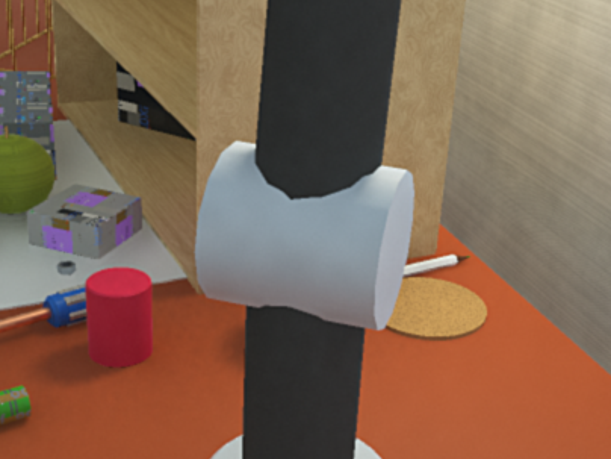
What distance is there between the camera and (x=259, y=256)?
1.548 ft

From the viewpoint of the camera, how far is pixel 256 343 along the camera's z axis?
51.1 centimetres

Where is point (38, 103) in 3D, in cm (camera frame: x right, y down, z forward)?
(-27.3, -13.0, 106.0)

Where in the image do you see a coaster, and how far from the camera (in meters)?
(436, 311), 0.816 meters

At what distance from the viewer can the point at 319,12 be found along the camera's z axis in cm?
44.4

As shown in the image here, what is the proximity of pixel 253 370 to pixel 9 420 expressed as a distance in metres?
0.22

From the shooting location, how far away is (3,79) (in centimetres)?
112.8

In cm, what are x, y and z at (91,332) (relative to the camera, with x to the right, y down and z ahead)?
(-15.2, 7.4, 72.6)

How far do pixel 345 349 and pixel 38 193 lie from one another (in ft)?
1.68

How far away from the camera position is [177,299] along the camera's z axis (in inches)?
32.54

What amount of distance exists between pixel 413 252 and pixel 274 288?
451 mm

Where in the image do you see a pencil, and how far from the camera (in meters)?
[433, 264], 0.889 meters

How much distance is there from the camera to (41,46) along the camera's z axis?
150.0 centimetres

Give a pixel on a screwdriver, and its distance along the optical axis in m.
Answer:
(53, 311), 0.764 m

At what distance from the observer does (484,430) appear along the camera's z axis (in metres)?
0.67

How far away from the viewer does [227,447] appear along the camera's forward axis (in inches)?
23.31
